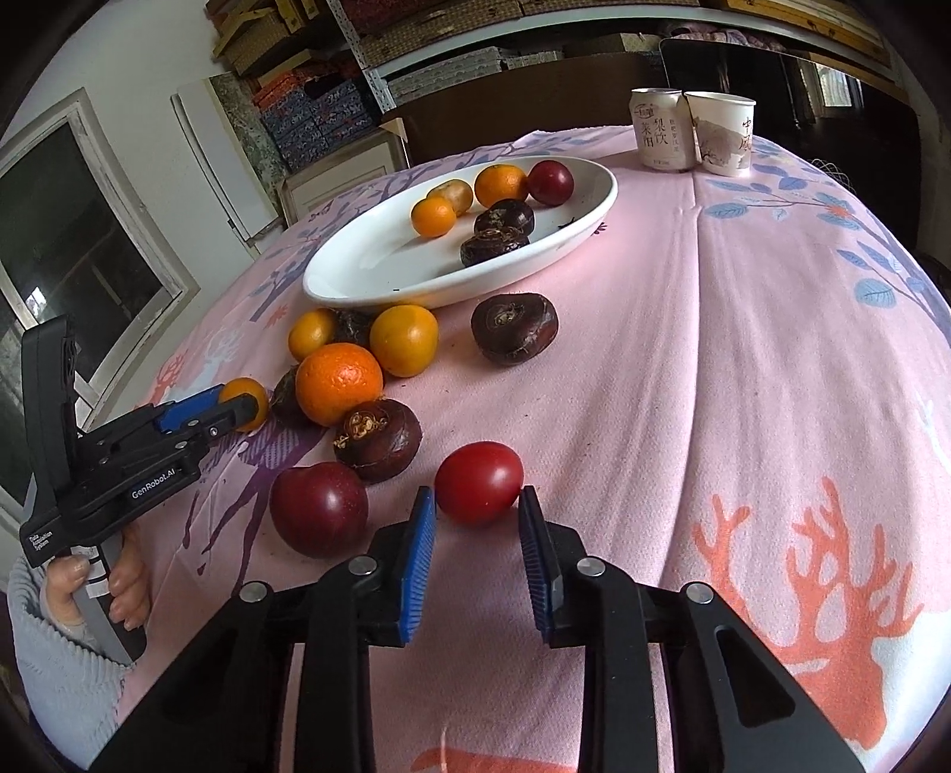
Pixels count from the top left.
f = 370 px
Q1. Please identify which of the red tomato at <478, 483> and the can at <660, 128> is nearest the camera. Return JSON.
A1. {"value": "red tomato"}

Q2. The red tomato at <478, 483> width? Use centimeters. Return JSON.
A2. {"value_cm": 2.7}

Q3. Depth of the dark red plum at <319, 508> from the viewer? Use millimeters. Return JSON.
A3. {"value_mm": 122}

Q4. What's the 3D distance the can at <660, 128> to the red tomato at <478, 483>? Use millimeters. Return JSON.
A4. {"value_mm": 363}

